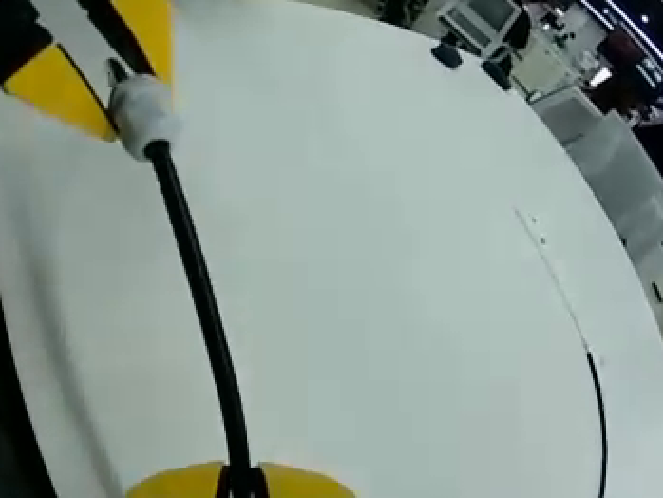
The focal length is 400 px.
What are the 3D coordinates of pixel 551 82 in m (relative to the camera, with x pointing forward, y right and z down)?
(4.265, 2.906, -2.132)

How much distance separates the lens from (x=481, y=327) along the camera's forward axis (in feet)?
1.137

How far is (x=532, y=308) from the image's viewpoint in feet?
1.364

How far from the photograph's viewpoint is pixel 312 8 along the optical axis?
1.923 ft

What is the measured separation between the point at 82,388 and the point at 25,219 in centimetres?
11.3

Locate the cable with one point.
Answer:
[200, 286]

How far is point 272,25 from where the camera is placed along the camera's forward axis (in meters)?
0.479

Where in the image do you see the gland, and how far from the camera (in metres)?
(139, 114), 0.110 metres

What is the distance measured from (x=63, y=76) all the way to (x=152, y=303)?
14.3 centimetres

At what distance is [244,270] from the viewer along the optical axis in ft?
0.827

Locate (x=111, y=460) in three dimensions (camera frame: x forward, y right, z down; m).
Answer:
(0.153, -0.103, 0.103)

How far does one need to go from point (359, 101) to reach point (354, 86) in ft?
0.104

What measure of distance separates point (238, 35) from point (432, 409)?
0.438m

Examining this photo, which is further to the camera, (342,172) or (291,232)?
(342,172)

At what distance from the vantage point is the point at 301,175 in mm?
329

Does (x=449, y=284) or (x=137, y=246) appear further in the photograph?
(x=449, y=284)

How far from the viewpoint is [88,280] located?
19.5cm

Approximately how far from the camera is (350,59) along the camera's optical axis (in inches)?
20.40
